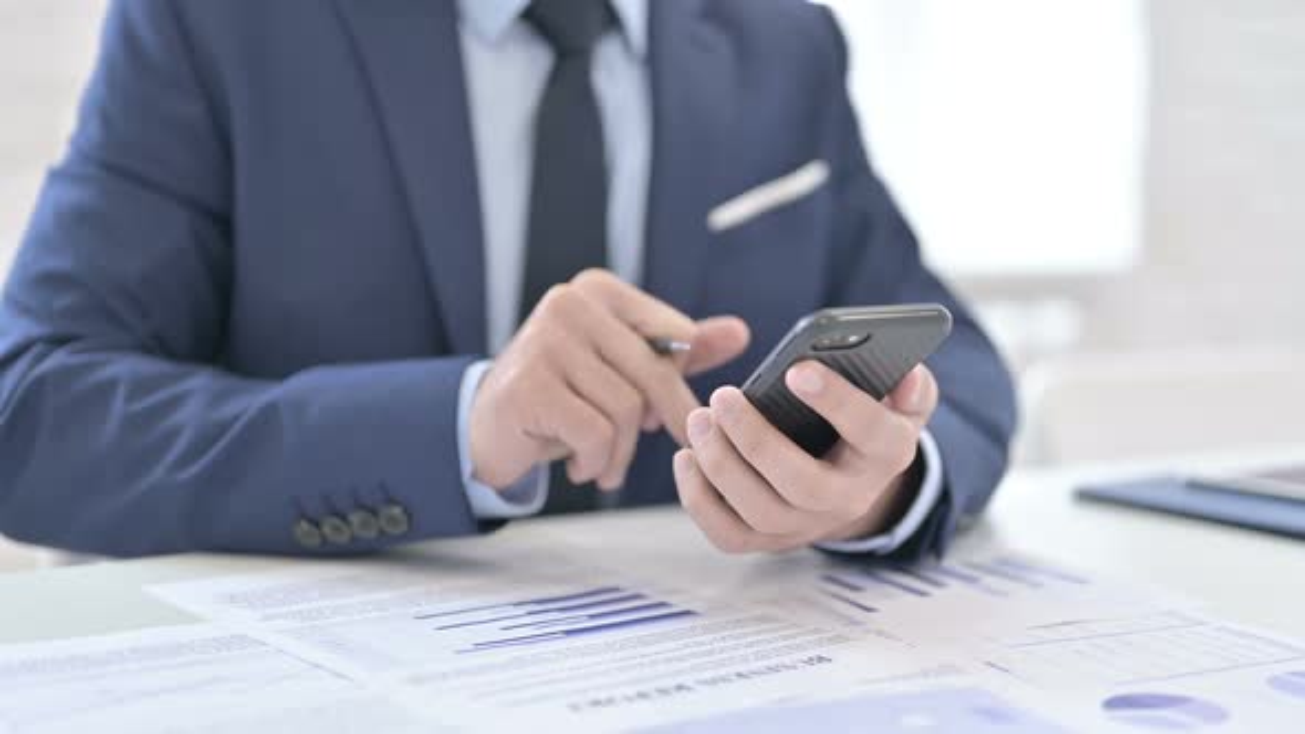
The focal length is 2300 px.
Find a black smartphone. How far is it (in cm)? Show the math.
Position in the image: (850, 357)
Edges: (757, 407), (945, 308)
Apparent size = √((945 - 757)² + (407 - 308)²) = 212 px
Actual size ≈ 11.5 cm
Depth = focal length × actual size / apparent size = 2300 × 11.5 / 212 = 124.8 cm
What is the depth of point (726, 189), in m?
1.857
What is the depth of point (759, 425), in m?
1.286
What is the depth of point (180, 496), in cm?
149.3
